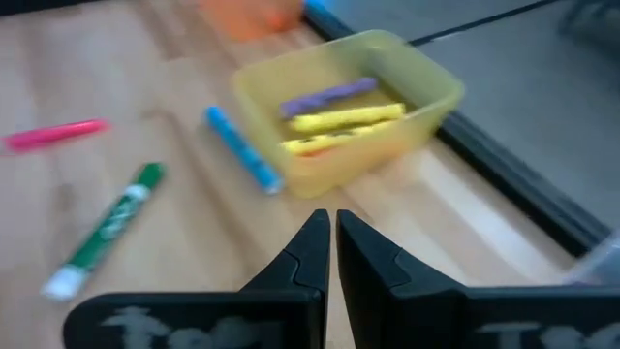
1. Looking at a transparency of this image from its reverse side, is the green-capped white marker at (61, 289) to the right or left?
Right
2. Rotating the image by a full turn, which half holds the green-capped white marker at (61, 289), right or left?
Left
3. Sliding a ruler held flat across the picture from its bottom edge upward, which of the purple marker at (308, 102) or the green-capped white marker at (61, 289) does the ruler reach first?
The green-capped white marker
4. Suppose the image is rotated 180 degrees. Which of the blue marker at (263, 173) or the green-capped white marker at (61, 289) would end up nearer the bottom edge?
The blue marker
